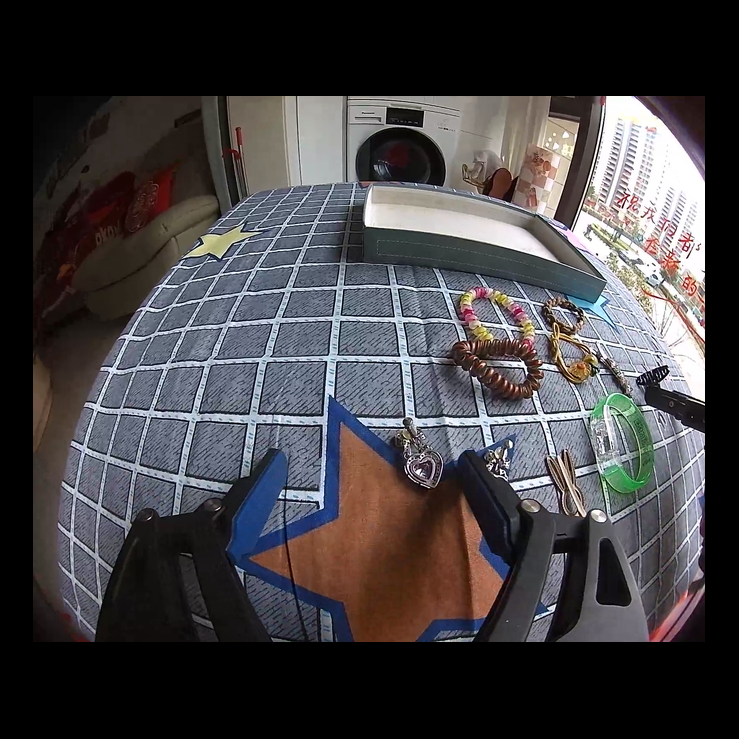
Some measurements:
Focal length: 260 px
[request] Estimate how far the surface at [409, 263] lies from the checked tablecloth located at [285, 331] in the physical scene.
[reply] about 13 cm
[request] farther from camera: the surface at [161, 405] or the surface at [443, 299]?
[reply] the surface at [443, 299]
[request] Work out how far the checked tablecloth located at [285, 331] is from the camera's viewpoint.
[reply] about 17 cm
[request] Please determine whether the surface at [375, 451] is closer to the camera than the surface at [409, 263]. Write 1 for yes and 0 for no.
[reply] 1
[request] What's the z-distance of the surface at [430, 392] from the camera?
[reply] about 15 cm
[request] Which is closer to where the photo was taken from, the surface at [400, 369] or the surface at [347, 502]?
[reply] the surface at [347, 502]
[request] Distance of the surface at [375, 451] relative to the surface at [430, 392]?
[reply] about 5 cm
